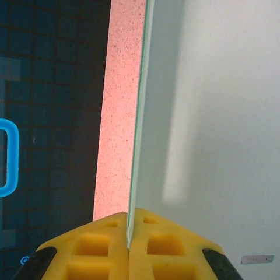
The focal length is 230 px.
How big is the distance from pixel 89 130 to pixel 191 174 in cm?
29.1

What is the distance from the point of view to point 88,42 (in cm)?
39.0

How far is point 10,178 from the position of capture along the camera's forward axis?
14.52 inches

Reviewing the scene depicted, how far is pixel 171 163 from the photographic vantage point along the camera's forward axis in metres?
0.158

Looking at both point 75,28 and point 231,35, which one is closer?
point 231,35

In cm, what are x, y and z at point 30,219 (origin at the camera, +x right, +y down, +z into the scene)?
(-19.8, 14.4, 39.7)

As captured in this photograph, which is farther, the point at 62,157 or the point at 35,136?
the point at 62,157

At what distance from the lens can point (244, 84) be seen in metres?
0.167

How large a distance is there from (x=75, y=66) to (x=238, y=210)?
1.097 ft

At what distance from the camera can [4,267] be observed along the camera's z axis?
1.277 ft

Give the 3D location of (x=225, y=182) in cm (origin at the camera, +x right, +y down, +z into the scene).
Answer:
(6.5, 3.3, 17.6)

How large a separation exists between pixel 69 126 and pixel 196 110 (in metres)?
0.294

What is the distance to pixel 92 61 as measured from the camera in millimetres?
400

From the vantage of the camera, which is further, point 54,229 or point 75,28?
point 54,229

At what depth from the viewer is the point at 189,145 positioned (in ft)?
0.525

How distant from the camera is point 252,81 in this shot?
168 millimetres

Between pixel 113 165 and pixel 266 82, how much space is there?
0.258 m
